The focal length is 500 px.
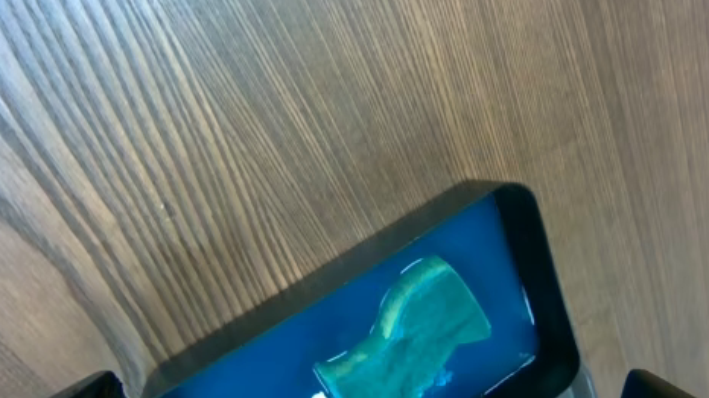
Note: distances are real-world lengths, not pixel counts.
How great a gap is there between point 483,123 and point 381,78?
0.259 ft

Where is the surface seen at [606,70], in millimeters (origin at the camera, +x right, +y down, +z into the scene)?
(181, -92, 351)

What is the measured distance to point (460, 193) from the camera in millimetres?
322

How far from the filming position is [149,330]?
0.924 ft

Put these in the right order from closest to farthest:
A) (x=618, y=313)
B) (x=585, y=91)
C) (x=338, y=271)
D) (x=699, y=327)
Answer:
1. (x=338, y=271)
2. (x=585, y=91)
3. (x=618, y=313)
4. (x=699, y=327)

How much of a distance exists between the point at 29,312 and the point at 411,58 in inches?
9.86

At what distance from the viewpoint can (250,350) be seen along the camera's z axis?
0.300 m

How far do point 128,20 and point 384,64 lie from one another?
5.29 inches

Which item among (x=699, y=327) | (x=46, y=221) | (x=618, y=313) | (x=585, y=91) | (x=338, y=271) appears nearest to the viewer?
(x=46, y=221)

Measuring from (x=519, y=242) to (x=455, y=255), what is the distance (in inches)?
1.83

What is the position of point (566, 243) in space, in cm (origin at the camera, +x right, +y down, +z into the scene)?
(16.6, 3.5, 37.8)

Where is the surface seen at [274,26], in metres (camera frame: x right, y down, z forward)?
(-0.042, -0.090, 0.266)

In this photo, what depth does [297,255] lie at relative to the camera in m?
0.301

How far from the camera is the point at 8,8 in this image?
226 millimetres

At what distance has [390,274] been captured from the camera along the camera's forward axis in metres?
0.319

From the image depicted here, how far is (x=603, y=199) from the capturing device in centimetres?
38.1

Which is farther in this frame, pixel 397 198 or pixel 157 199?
pixel 397 198

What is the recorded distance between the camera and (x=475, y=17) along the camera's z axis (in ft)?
1.000

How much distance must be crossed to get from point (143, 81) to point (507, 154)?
0.228 metres

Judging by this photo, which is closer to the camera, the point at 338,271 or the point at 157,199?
the point at 157,199

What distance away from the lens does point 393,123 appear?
11.90 inches

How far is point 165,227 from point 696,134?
1.361 feet

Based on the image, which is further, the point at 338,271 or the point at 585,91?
the point at 585,91
